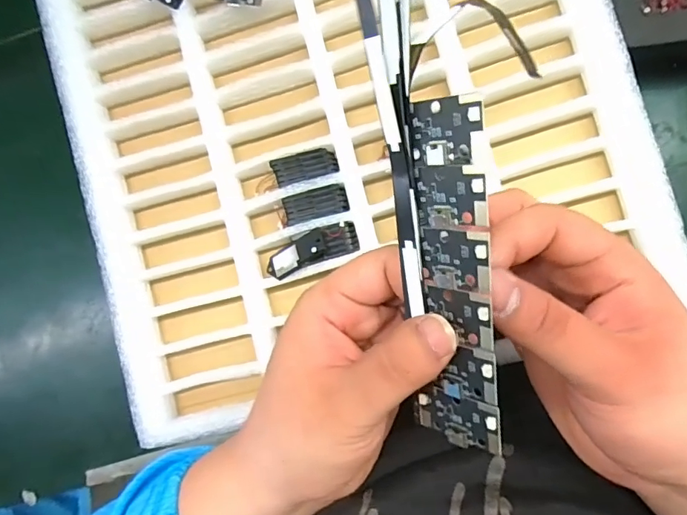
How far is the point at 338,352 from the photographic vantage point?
20.1cm

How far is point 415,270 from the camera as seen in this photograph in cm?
18.2

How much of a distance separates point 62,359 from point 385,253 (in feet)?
1.13

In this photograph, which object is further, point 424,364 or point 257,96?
point 257,96

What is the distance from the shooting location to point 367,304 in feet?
0.68

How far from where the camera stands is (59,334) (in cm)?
41.2

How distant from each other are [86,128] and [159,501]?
0.782ft

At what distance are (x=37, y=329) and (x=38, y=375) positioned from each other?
0.130ft

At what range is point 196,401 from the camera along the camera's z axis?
0.33m

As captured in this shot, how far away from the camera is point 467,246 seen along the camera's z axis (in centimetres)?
16.5

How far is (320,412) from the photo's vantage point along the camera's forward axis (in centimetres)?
18.8

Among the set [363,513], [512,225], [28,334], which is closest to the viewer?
[512,225]

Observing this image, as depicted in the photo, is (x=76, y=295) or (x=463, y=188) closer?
(x=463, y=188)

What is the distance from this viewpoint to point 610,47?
10.85 inches

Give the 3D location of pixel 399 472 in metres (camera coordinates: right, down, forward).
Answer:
(0.028, 0.109, 0.242)

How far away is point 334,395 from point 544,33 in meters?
0.26

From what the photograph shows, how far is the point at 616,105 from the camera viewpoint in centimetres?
27.6

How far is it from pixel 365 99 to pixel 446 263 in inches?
6.94

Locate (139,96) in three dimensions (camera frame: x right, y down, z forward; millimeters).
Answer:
(-148, -116, 346)

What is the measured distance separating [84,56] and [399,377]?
0.31m

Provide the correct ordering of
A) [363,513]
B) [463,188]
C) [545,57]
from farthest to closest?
[545,57]
[363,513]
[463,188]

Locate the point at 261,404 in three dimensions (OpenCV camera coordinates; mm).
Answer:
(-37, 66, 213)

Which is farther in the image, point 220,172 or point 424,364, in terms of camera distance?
point 220,172
